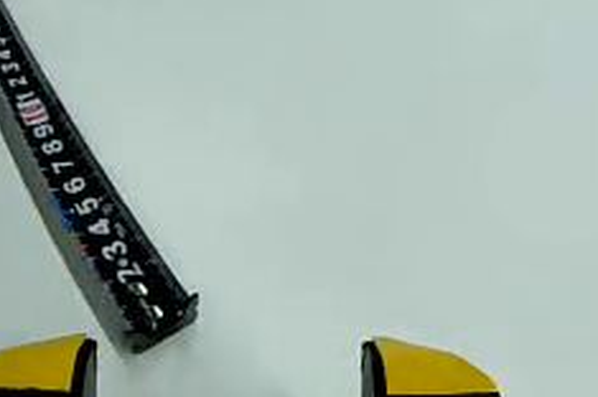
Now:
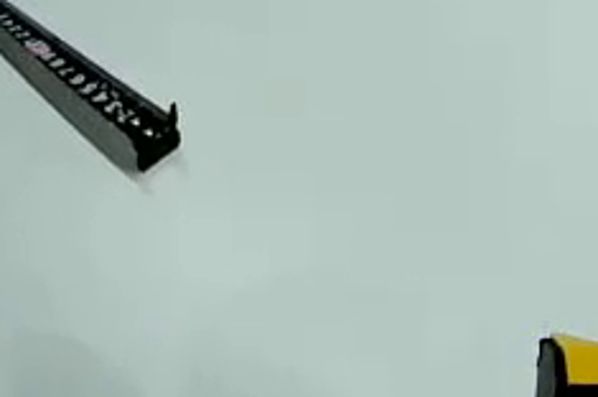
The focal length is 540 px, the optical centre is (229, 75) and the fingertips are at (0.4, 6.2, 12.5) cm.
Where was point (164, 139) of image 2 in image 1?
[164, 309]
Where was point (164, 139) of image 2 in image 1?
[164, 309]
